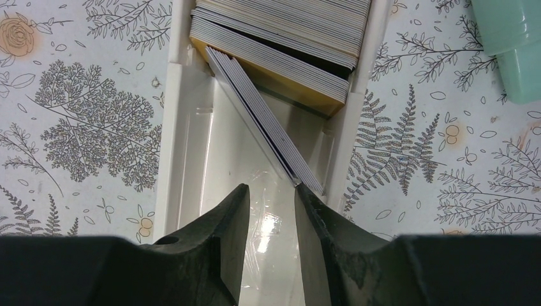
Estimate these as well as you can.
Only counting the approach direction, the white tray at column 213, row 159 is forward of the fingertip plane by 2in.
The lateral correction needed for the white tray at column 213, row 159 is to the left.
